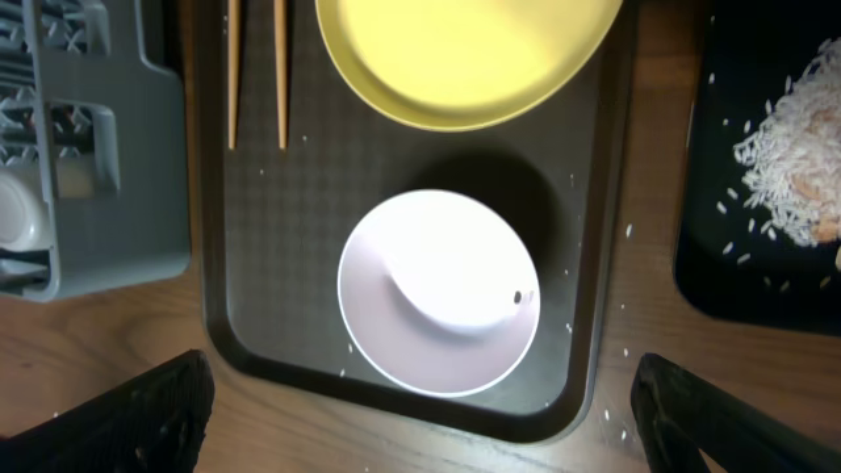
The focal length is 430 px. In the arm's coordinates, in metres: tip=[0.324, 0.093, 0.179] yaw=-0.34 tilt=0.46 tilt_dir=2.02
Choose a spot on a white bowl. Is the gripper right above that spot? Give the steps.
White bowl: pixel (439, 289)
Where the gripper would land: (514, 260)
Offset right in the picture ≈ -0.050 m
Offset up in the picture ≈ -0.024 m
Picture right, in the arm's axes = (cos(yaw), sin(yaw)) = (cos(-0.34), sin(-0.34)) = (0.943, -0.333)
Picture up, in the arm's axes = (-sin(yaw), cos(yaw)) = (0.333, 0.943)
Move = offset right · picture right + offset up · picture up = -0.050 · (0.943, -0.333) + (-0.024) · (0.333, 0.943) = (-0.055, -0.006) m
Target = tip + move = (0.324, 0.093) + (-0.055, -0.006) = (0.269, 0.087) m
Distance to move = √((-0.055)² + (-0.006)²) = 0.055 m
Lined up (within 0.02 m)? 0.055 ≥ 0.02, so no
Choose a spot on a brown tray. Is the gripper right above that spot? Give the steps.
Brown tray: pixel (287, 201)
Where the gripper would land: (514, 260)
Offset right in the picture ≈ -0.171 m
Offset up in the picture ≈ 0.033 m
Picture right, in the arm's axes = (cos(yaw), sin(yaw)) = (cos(-0.34), sin(-0.34)) = (0.943, -0.333)
Picture up, in the arm's axes = (-sin(yaw), cos(yaw)) = (0.333, 0.943)
Move = offset right · picture right + offset up · picture up = -0.171 · (0.943, -0.333) + 0.033 · (0.333, 0.943) = (-0.150, 0.088) m
Target = tip + move = (0.324, 0.093) + (-0.150, 0.088) = (0.174, 0.181) m
Distance to move = √((-0.150)² + 0.088²) = 0.174 m
Lined up (within 0.02 m)? 0.174 ≥ 0.02, so no
